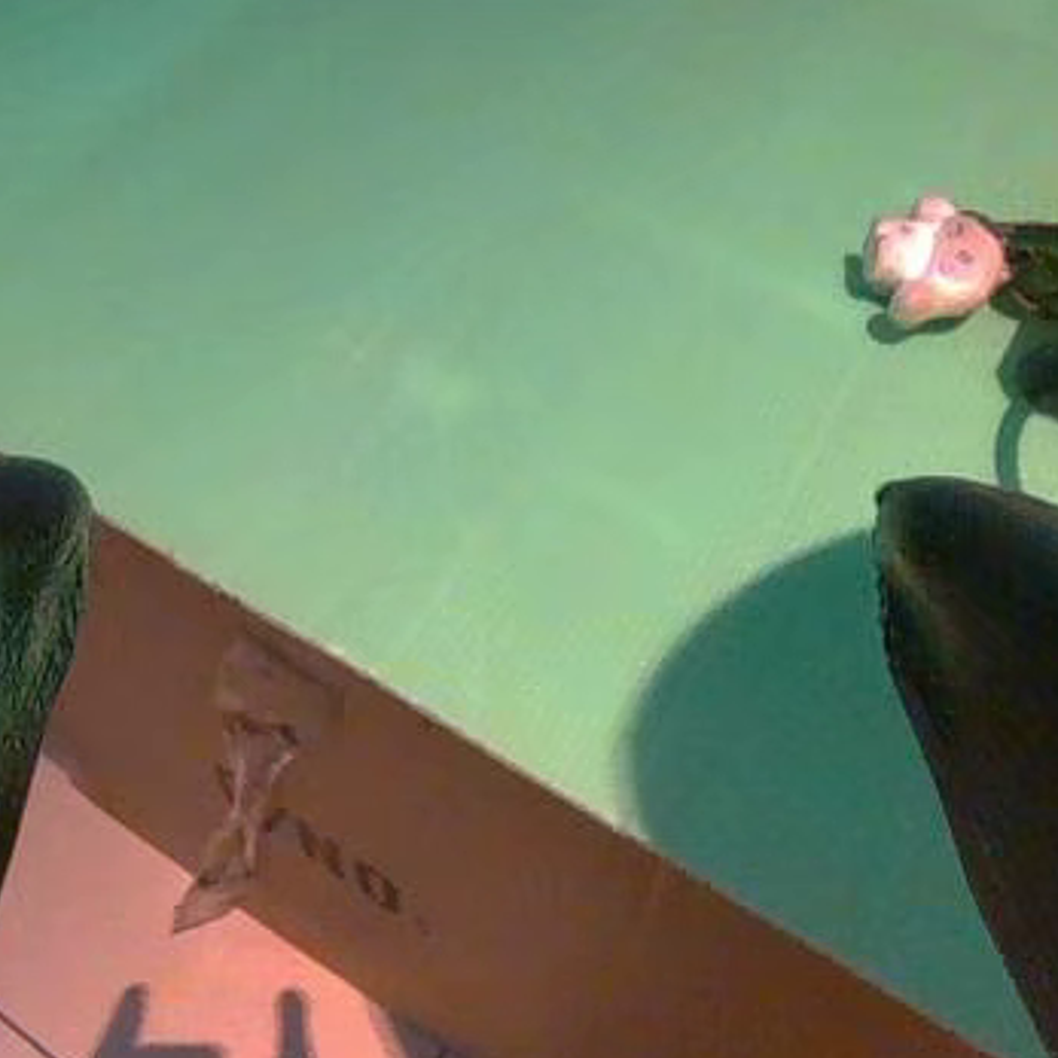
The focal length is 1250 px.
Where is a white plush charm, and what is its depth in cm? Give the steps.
Location: (934, 263)
Opposite edges: (878, 288), (993, 231)
Span in pixels = √((993 - 878)² + (288 - 231)²) = 128 px
Real span ≈ 3.5 cm
Depth = focal length × real span / span in pixels = 1250 × 3.5 / 128 = 34.2 cm
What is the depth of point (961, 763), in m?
0.09
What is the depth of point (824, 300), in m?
0.37
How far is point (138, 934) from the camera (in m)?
0.78
